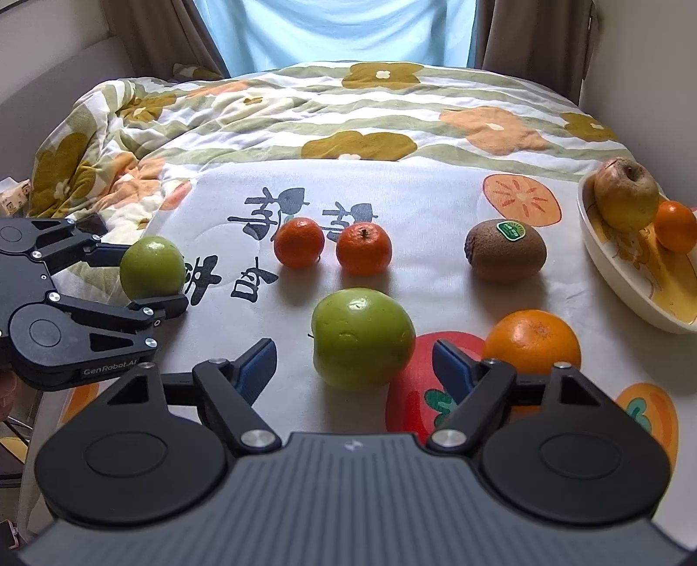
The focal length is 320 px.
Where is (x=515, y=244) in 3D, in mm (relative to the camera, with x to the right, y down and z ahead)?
(108, -16, 196)

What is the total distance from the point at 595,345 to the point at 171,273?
1.002 ft

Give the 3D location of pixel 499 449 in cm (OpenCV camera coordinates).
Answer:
(2.9, 3.5, 5.1)

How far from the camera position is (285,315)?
213 mm

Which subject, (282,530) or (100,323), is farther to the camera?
(100,323)

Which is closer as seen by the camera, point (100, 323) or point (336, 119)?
point (100, 323)

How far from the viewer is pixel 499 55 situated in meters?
1.073

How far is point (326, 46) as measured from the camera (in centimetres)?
125.2

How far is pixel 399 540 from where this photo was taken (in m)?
0.034

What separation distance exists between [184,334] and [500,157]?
703 mm

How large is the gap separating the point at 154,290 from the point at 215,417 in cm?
16.6

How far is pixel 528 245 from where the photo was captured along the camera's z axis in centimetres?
19.7

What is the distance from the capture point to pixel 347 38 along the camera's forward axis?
4.008ft

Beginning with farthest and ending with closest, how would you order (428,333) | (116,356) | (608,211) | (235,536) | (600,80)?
1. (600,80)
2. (608,211)
3. (428,333)
4. (116,356)
5. (235,536)

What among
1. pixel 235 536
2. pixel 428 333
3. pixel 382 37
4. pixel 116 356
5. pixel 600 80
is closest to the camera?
pixel 235 536

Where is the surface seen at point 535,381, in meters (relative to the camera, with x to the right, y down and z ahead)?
(0.055, 0.034, 0.082)

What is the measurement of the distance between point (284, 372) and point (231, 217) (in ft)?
0.523

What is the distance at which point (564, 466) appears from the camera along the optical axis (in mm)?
42

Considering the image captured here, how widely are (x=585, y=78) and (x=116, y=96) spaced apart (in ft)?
5.952

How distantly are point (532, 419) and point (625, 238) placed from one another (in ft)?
0.966

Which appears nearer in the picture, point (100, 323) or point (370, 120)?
point (100, 323)

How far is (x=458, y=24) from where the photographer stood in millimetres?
1118

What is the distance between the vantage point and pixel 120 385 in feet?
0.227
